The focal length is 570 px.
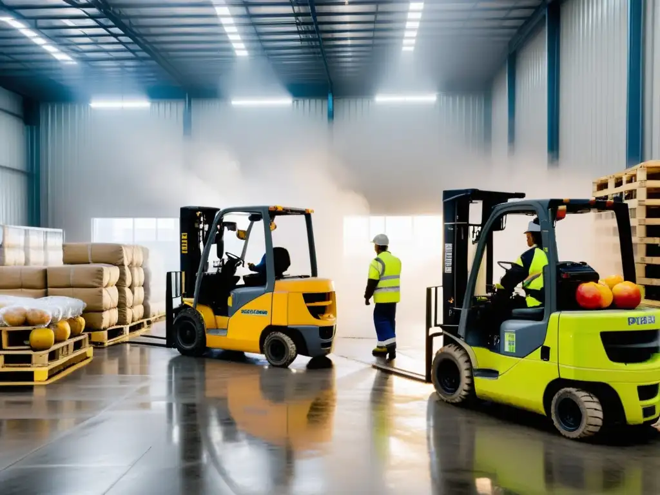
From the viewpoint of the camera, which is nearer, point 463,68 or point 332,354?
point 332,354

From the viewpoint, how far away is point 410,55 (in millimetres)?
12695

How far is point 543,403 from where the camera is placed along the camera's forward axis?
4.30 meters

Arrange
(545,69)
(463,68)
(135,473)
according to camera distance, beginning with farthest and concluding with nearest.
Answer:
1. (463,68)
2. (545,69)
3. (135,473)

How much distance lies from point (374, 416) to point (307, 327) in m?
2.19

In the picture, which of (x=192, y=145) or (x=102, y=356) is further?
(x=192, y=145)

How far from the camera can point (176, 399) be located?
5336 mm

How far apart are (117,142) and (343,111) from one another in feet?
19.4

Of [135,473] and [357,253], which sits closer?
[135,473]

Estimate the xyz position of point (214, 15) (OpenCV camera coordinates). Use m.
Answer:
(-2.20, -4.41, 10.91)

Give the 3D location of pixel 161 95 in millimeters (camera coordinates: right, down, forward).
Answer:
(-4355, -3939, 14812)

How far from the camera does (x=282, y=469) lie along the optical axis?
3.56 m

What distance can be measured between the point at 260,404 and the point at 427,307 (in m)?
1.92

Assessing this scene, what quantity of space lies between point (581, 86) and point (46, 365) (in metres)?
8.38

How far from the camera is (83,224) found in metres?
14.7

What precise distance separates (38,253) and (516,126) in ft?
33.6

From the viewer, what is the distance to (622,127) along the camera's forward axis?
7465mm

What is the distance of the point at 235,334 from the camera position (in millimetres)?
7230

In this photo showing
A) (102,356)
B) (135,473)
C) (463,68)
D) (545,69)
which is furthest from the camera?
(463,68)

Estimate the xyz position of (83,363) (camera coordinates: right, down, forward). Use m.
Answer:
(-3.07, 1.45, 7.14)

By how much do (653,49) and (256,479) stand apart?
6.42 meters

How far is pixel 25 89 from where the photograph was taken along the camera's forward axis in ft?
48.7

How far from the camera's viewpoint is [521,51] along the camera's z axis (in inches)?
468
